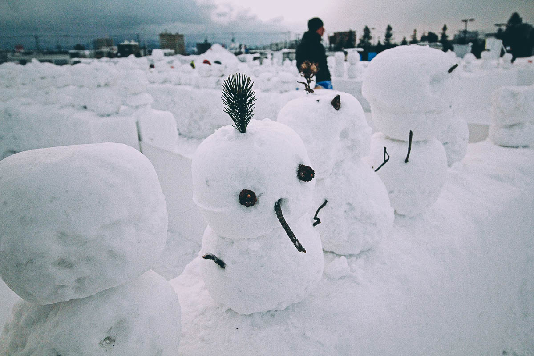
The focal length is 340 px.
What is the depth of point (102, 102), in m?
2.984
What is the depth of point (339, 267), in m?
1.549
